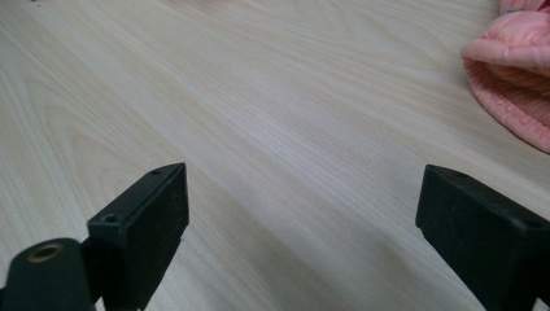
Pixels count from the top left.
**camera to the spot at 192,204 distance pls
I need it in metres. Format: JSON**
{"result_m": 0.140}

**Depth comparison between the spot at 135,276 and the spot at 110,156: which is farther? Format: JSON**
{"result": "spot at 110,156"}

**which is deeper the spot at 511,167 or the spot at 162,44
Format: JSON**
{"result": "spot at 162,44"}

